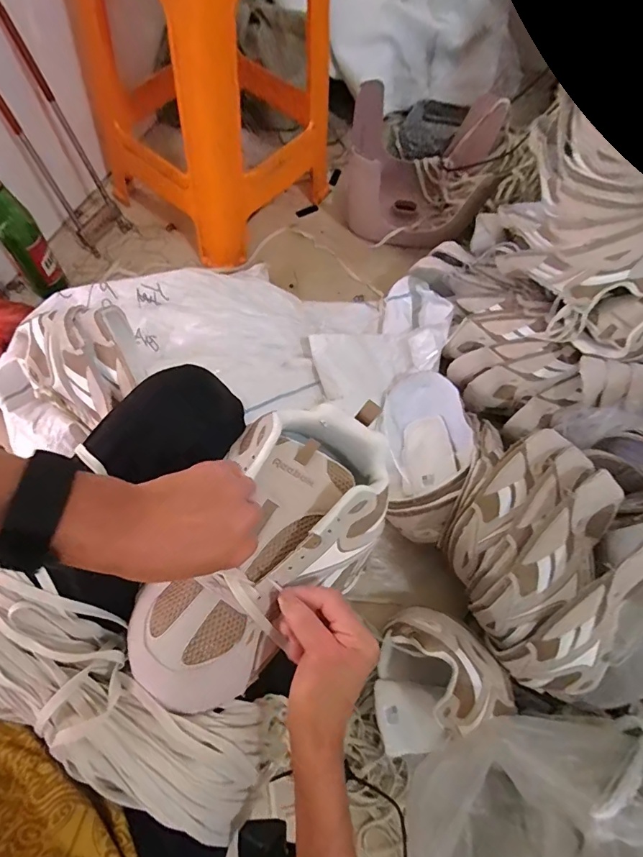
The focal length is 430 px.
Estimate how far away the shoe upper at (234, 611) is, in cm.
34.5
